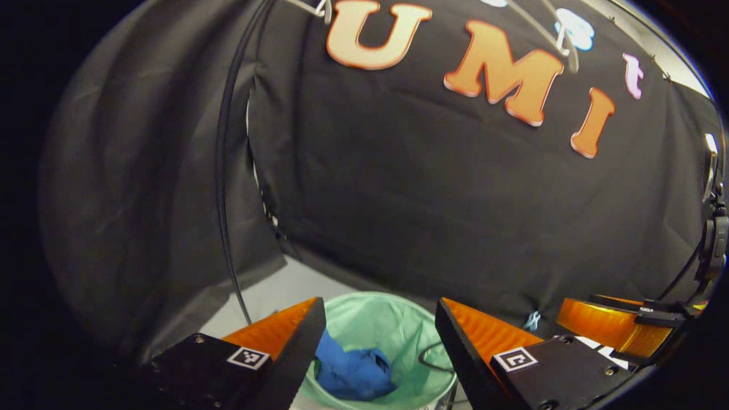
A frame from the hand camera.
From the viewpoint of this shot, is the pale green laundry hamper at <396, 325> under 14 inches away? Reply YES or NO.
NO
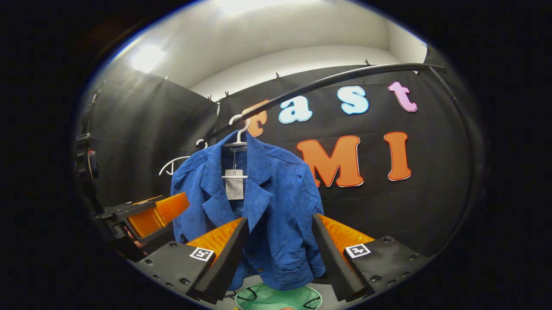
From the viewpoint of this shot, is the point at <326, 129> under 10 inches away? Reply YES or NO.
NO
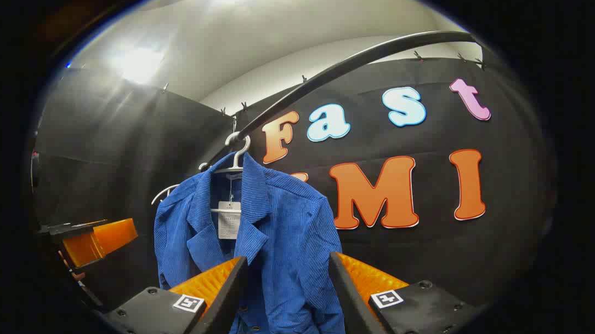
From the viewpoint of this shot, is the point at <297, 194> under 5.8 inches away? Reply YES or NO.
NO
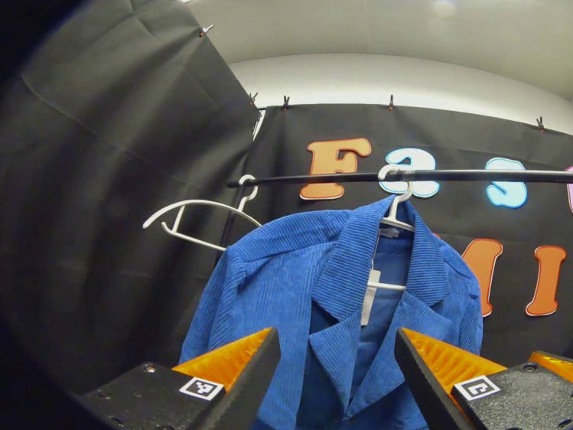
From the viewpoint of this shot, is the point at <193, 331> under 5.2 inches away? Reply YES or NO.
NO
